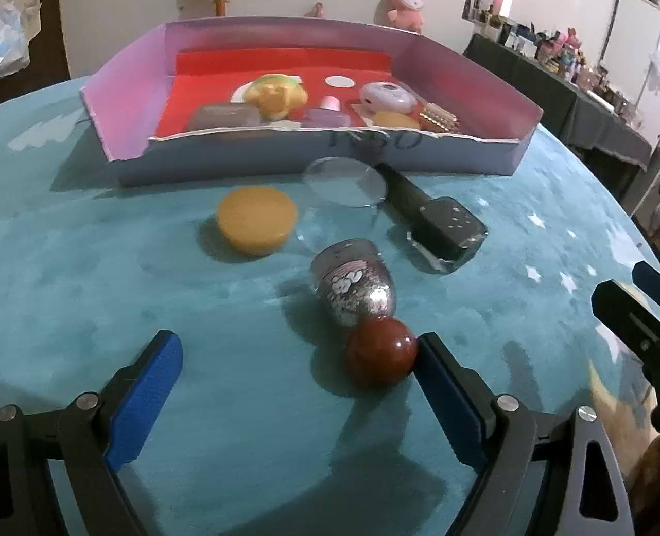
whats closer to the camera the surface at (408,272) or the surface at (343,327)
The surface at (343,327).

What's the camera's distance to the surface at (227,357)?
11.4 cm.

Compute the depth of the surface at (499,316) in camera coordinates.
14.7 cm.

